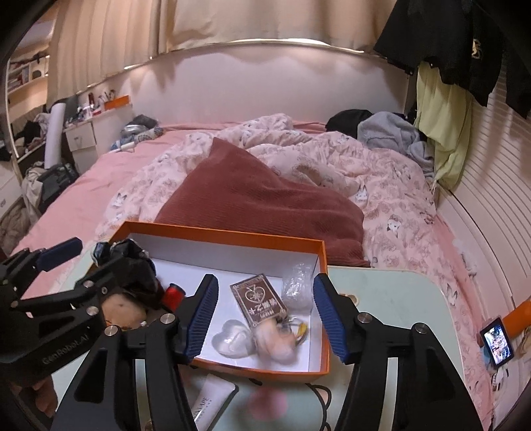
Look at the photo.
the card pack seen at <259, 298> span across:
1.5 inches.
